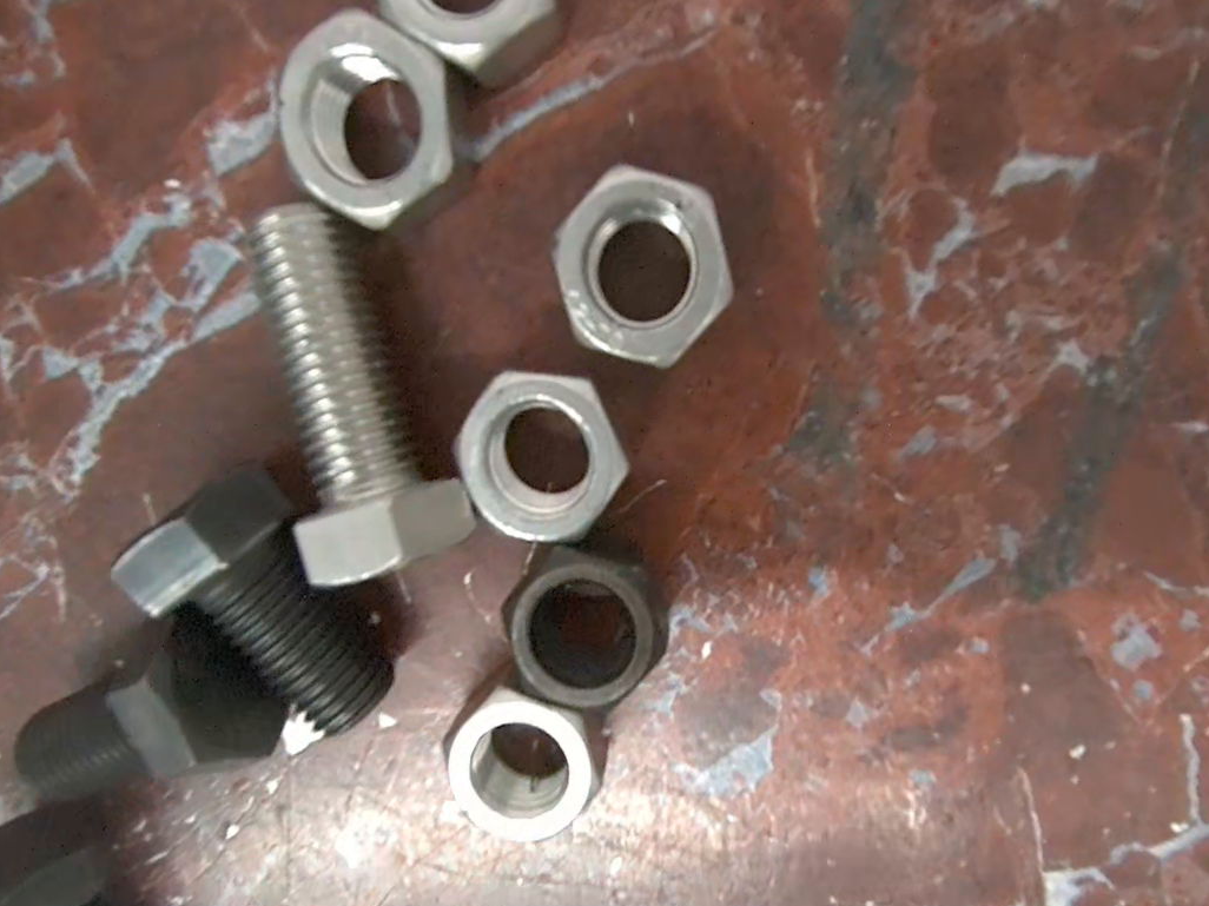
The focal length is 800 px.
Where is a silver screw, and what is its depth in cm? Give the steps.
Location: (335, 368)
Edge pixels: (263, 216), (399, 567)
Span in pixels = sqrt((399 - 263)^2 + (567 - 216)^2) = 376 px
Physical span: about 5.0 cm
Depth = focal length * physical span / span in pixels = 800 * 5.0 / 376 = 10.6 cm
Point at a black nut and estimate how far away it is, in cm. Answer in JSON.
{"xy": [580, 625], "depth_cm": 13.7}
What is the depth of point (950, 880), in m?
0.145
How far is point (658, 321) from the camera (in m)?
0.126
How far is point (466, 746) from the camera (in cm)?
12.8
